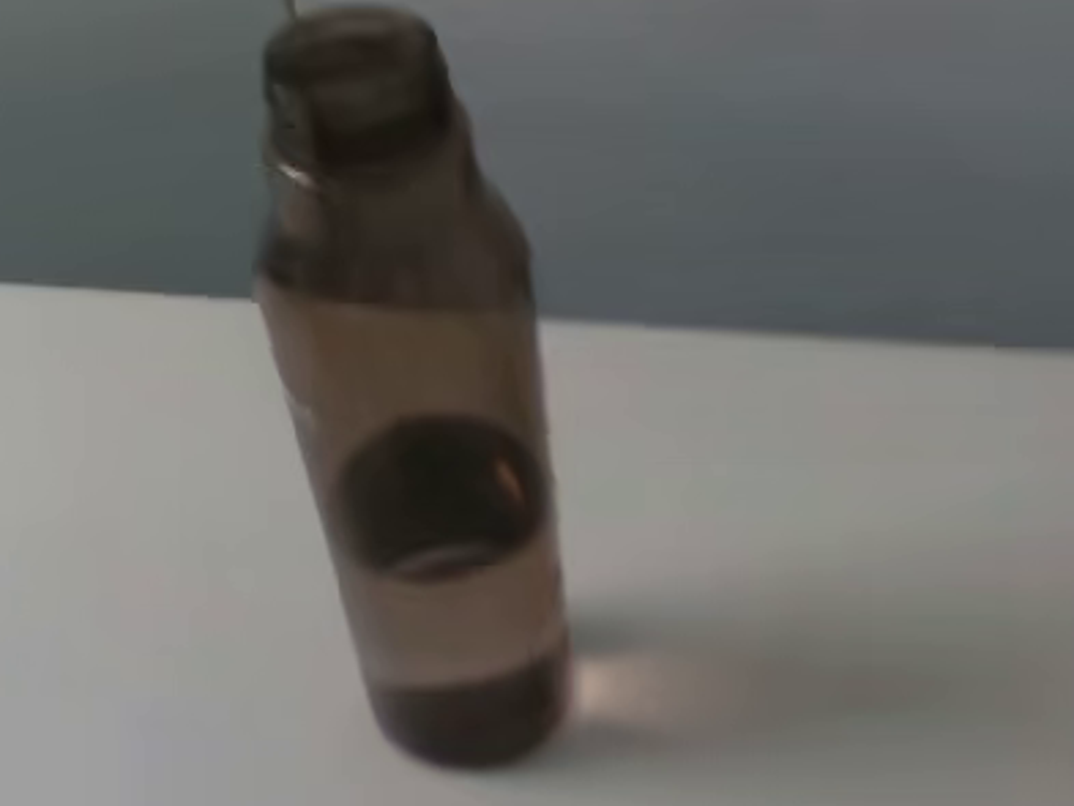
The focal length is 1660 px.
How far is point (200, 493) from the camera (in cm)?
53.6
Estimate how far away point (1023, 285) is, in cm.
73.6
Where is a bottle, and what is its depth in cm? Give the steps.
Location: (392, 266)
Opposite edges: (288, 400), (540, 373)
Apparent size = sqrt((540 - 288)^2 + (400 - 373)^2) = 253 px
Real size ≈ 5.9 cm
Distance from the camera = focal length * real size / apparent size = 1660 * 5.9 / 253 = 38.7 cm
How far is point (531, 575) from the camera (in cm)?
43.2
